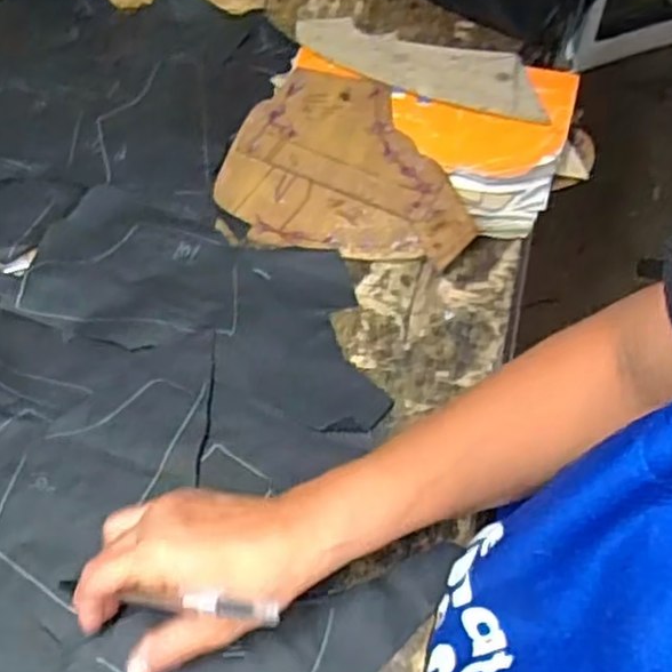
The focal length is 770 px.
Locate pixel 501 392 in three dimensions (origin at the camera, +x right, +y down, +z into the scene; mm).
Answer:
(81, 32, 404)

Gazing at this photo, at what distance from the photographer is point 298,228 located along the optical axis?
56.1 cm

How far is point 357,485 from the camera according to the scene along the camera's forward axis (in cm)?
37.8

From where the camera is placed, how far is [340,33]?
0.611 metres

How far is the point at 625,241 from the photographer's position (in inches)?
62.93

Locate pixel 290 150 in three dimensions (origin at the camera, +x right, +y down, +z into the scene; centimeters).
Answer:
(-3.7, -13.0, 57.2)

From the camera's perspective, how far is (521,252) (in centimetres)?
56.4

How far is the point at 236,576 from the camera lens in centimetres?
34.7

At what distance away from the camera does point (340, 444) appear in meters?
0.466

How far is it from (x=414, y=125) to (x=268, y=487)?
27.7 centimetres

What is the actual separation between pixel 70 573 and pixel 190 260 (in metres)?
0.234

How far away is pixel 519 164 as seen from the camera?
0.558m

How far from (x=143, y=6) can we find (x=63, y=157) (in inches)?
7.26

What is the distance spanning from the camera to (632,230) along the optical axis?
1.617 metres

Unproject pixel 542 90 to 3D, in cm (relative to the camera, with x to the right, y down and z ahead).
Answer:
(13.8, -16.6, 58.2)
